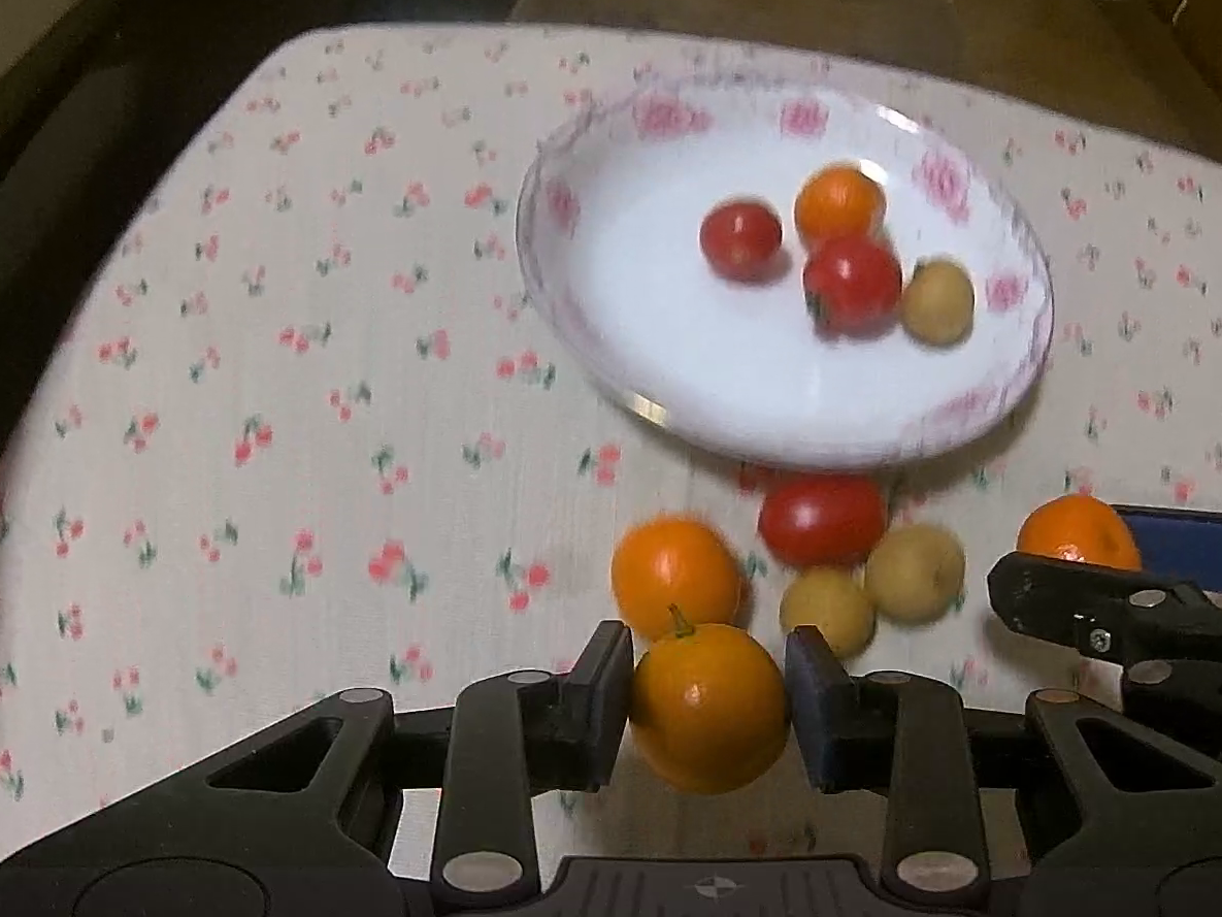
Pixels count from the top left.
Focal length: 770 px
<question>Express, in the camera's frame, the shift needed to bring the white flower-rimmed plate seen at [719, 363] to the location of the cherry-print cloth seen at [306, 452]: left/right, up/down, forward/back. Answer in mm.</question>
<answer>left: 129 mm / down: 29 mm / back: 30 mm</answer>
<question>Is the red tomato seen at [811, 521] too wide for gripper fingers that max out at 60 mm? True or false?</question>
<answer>false</answer>
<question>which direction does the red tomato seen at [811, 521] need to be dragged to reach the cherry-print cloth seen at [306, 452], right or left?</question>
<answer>left</answer>
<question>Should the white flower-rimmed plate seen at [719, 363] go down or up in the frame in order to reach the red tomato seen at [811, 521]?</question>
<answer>down</answer>
